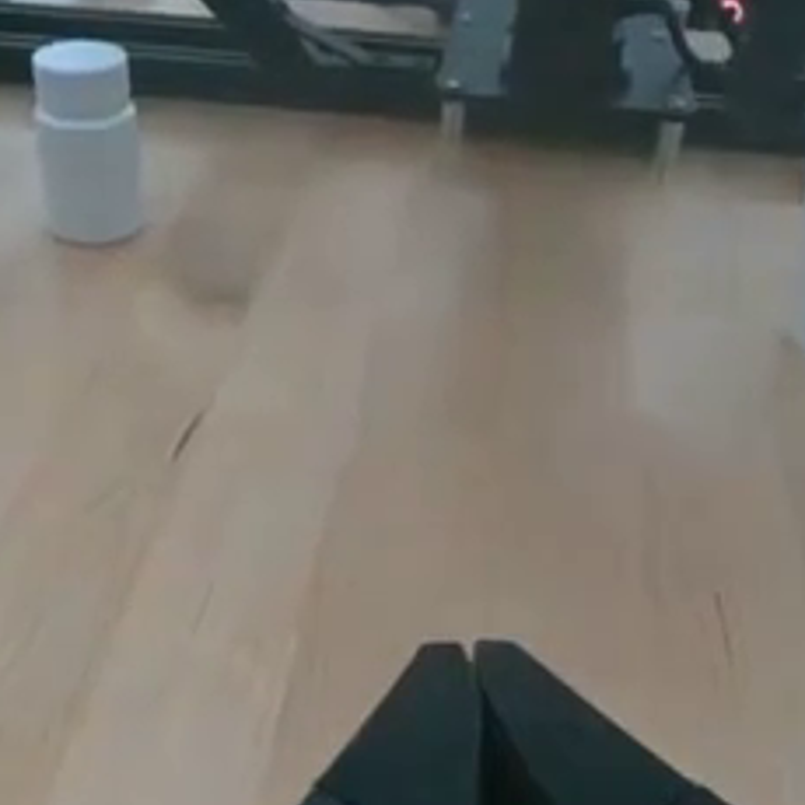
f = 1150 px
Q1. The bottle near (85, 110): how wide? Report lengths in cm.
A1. 3.8

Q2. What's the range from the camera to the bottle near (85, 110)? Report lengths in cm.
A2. 43.2

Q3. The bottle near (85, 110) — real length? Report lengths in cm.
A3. 7.6

